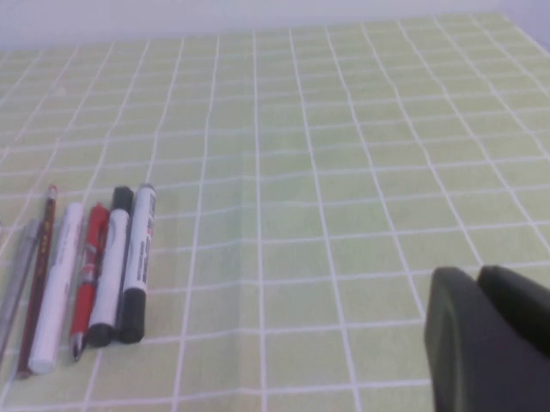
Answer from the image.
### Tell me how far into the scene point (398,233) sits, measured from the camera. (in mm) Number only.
365

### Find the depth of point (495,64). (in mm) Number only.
578

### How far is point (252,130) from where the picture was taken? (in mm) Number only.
497

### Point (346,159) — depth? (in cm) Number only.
44.5

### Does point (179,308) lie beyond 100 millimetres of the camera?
yep

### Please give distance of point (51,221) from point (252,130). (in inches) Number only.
7.8

